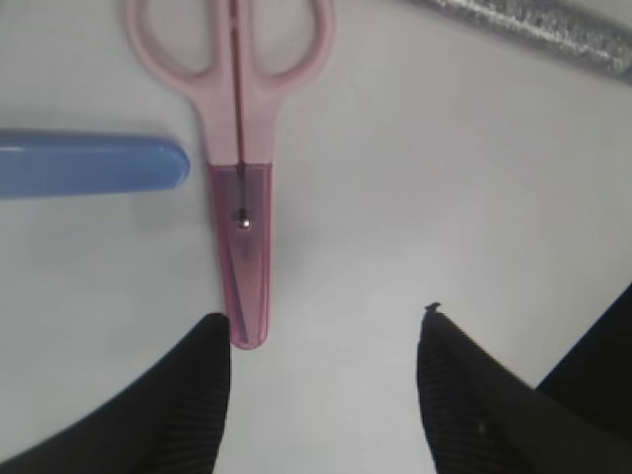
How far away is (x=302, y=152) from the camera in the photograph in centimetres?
14.8

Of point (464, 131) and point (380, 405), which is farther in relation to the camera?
point (380, 405)

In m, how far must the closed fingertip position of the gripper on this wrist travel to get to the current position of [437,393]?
0.030

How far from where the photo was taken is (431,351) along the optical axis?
0.351ft

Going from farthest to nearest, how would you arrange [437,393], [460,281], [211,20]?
1. [460,281]
2. [211,20]
3. [437,393]

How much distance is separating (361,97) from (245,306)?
0.261 feet

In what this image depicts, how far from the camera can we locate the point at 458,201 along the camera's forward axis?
0.168 meters

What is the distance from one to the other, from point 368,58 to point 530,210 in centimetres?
8.4

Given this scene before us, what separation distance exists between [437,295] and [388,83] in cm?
8.5

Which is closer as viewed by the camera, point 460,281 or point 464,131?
point 464,131

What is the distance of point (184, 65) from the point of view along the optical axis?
0.131m

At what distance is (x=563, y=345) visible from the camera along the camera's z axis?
8.36 inches

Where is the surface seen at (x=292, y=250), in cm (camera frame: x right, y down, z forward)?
(-0.8, 1.0, 16.4)

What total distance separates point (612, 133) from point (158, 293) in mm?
163

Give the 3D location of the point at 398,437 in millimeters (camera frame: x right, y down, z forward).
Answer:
(37, 97, 219)

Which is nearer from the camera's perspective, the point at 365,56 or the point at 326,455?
the point at 365,56

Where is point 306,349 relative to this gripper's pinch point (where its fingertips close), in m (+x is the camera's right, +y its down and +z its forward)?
(-0.006, 0.017, 0.064)

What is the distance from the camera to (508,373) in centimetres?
8.9

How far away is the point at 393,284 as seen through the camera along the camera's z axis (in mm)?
179

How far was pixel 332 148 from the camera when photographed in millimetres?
150

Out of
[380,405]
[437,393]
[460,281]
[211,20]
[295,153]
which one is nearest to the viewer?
[437,393]

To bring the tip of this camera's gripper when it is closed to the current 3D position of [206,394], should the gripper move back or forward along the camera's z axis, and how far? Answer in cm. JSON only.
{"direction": "back", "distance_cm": 2.3}

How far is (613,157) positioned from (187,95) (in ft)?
0.479

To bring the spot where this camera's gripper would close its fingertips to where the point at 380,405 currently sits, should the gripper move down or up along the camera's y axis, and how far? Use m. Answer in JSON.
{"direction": "down", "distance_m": 0.046}

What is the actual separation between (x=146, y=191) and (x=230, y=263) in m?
0.035

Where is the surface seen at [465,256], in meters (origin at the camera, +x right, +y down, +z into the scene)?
(0.055, 0.013, 0.179)

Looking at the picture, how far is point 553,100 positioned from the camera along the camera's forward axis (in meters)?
0.158
